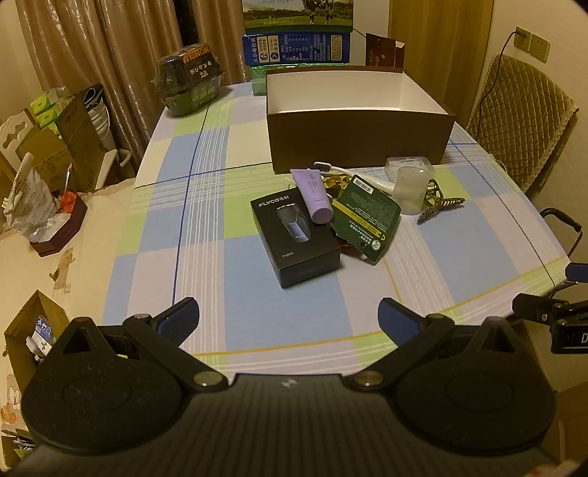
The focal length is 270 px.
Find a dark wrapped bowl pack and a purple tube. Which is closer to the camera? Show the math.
Dark wrapped bowl pack: at (189, 75), depth ≈ 58.9 cm
Purple tube: at (314, 194), depth ≈ 34.9 cm
Depths: 34.9 < 58.9
Answer: purple tube
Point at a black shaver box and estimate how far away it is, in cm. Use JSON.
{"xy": [296, 240], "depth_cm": 33.7}
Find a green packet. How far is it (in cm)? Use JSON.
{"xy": [367, 218], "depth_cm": 36.6}
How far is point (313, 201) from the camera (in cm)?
34.1
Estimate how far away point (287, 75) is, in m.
0.566
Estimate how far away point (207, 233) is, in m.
0.416
